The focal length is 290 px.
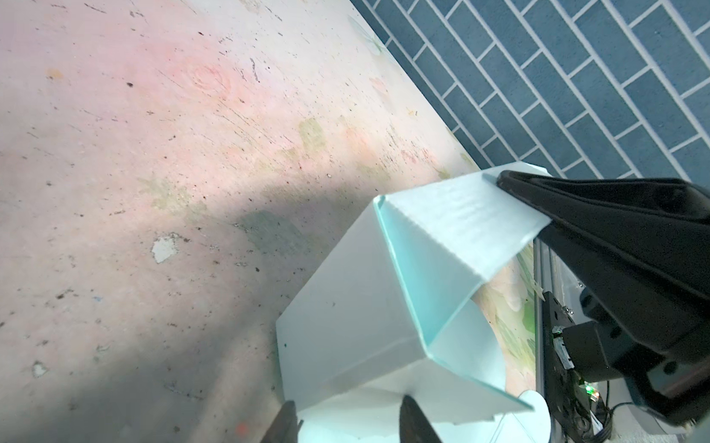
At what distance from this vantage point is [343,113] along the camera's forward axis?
1.099 ft

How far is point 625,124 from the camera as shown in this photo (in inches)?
19.97

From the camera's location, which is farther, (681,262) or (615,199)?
(615,199)

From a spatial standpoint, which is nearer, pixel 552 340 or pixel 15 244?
pixel 15 244

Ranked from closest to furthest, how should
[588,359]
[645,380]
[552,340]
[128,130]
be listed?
[645,380]
[128,130]
[588,359]
[552,340]

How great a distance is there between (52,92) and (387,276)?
0.194m

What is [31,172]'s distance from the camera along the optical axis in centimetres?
12.6

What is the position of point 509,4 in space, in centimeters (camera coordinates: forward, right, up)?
(52.3, 25.9, 34.0)

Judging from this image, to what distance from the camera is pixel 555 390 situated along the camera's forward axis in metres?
0.307

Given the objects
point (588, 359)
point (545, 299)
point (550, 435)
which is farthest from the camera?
point (545, 299)

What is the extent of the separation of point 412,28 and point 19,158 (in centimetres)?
63.6

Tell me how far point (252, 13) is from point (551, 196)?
13.29 inches

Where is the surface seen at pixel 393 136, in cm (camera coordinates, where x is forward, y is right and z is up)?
(39.2, 5.0, 10.3)

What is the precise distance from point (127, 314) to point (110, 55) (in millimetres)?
158

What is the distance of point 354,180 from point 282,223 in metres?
0.102

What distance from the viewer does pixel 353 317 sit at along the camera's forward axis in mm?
99

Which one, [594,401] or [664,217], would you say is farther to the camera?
[594,401]

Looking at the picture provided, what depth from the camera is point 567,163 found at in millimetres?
563

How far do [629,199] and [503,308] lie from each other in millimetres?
241

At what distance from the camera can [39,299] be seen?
10.5 cm

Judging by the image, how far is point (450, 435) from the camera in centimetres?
19.4

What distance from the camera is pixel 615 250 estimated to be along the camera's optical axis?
11.0 cm

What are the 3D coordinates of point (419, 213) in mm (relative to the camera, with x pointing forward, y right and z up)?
(94, 21, 2)
